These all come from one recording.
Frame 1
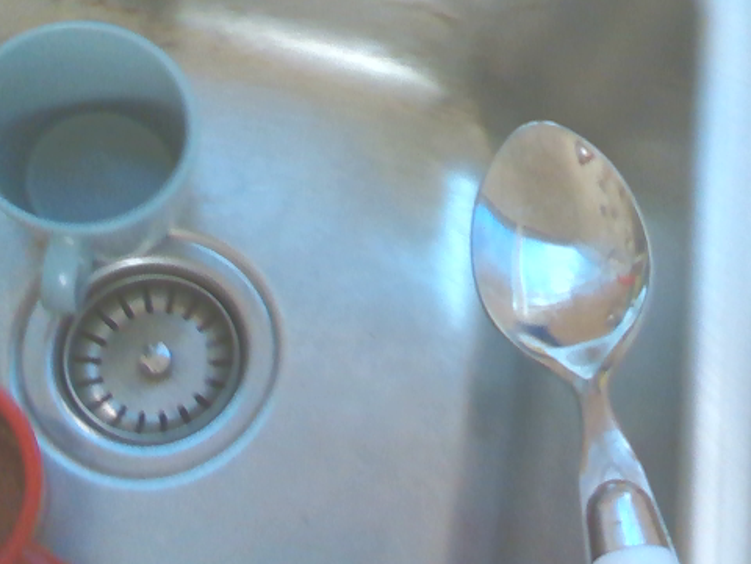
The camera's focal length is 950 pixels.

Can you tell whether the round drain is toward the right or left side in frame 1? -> left
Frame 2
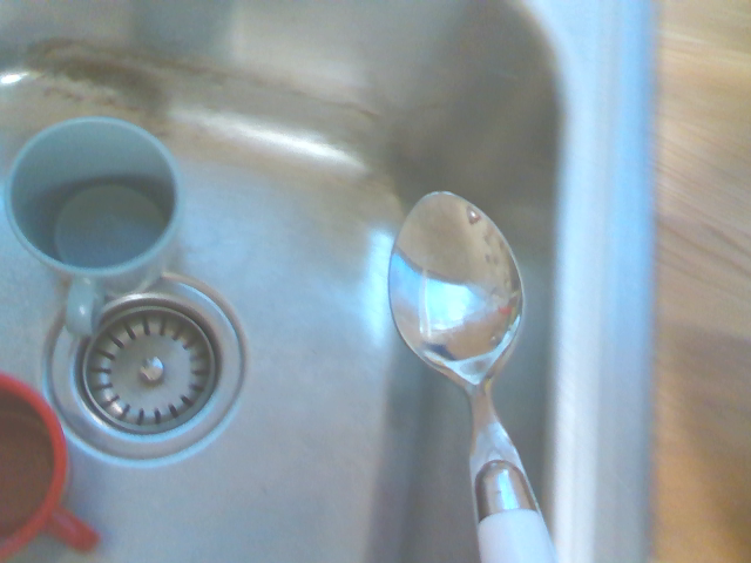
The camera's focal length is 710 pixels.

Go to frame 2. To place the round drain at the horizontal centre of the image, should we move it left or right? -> right
